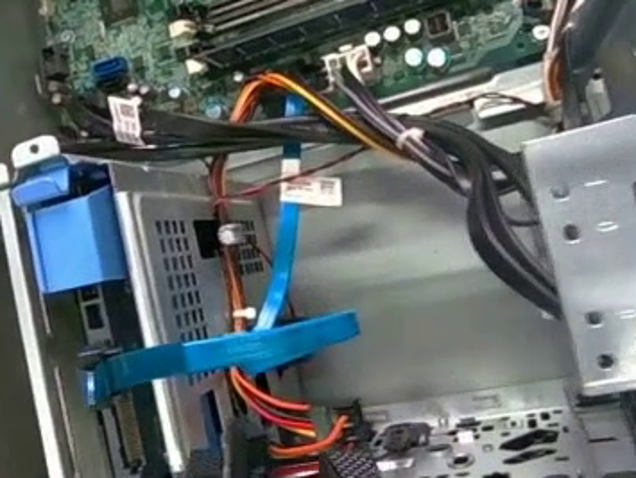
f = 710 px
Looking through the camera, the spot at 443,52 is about 31.9 centimeters away.
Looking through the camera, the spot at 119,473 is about 21.6 centimeters away.
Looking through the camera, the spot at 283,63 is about 33.2 centimeters away.
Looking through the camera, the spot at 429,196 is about 34.7 centimeters away.
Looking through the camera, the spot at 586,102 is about 25.1 centimeters away.
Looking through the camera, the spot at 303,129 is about 28.8 centimeters away.
